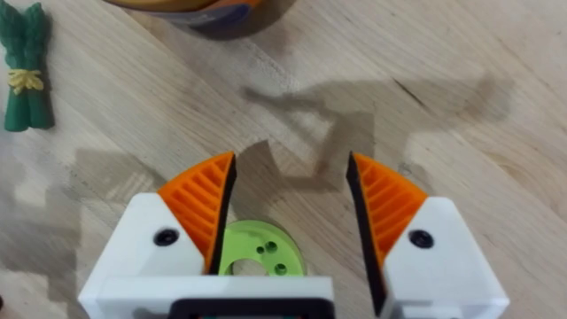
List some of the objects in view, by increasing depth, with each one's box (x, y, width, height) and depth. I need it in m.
- green plastic disc: [219, 221, 87, 55]; 0.252 m
- green toy asparagus bundle: [0, 0, 54, 132]; 0.262 m

